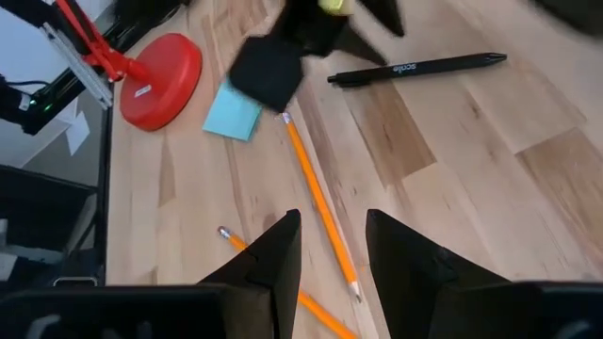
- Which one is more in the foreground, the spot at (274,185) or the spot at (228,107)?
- The spot at (274,185)
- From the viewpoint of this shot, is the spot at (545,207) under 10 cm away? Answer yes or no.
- No
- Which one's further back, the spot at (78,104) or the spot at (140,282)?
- The spot at (78,104)
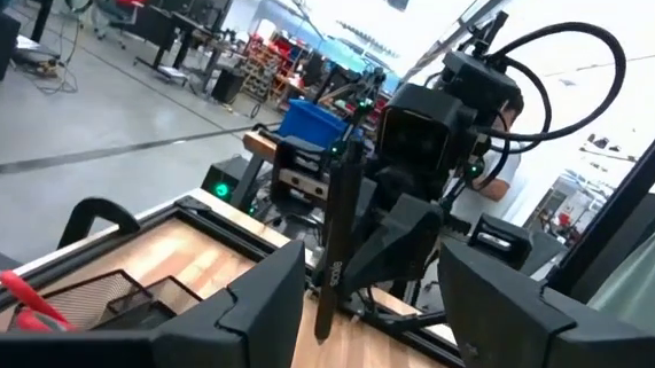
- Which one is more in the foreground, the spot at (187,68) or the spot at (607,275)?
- The spot at (607,275)
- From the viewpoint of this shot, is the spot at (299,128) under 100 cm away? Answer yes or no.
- No
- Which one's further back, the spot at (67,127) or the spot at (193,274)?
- The spot at (67,127)
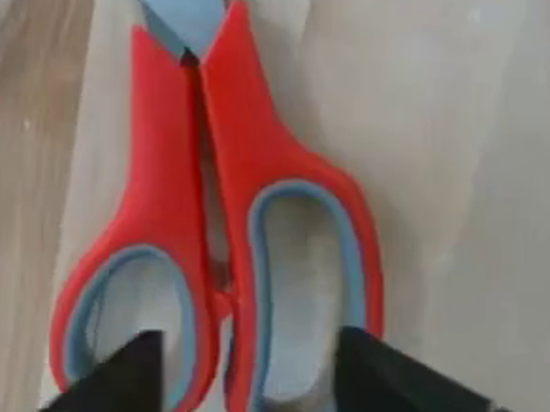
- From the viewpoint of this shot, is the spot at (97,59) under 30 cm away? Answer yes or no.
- Yes
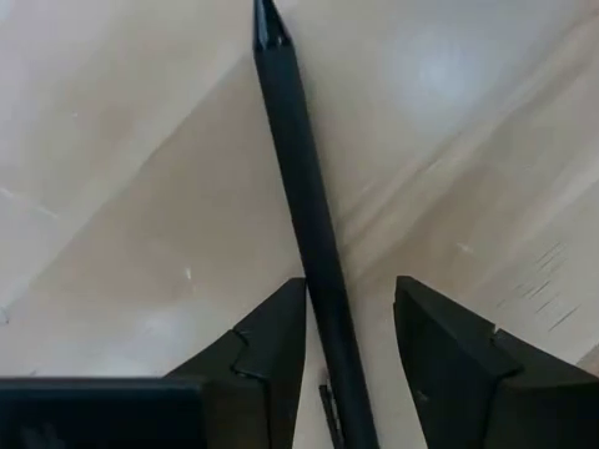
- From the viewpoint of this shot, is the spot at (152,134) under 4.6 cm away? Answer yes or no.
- No
